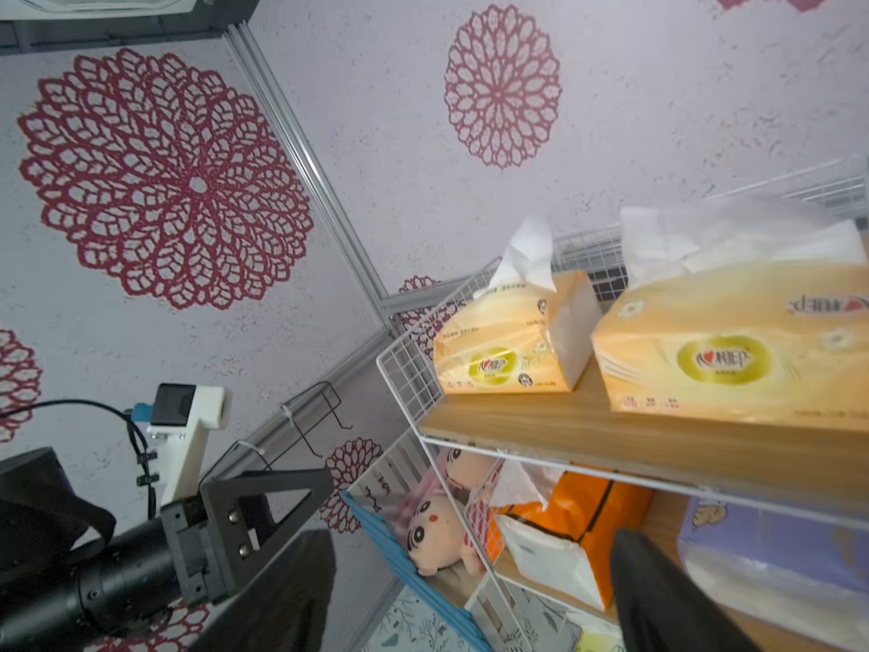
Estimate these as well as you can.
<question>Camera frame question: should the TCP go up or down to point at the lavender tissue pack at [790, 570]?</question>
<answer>down</answer>
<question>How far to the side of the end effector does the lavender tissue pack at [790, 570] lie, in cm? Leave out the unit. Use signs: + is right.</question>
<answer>18.6</answer>
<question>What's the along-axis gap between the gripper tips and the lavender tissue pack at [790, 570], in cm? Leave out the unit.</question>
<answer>8.5</answer>
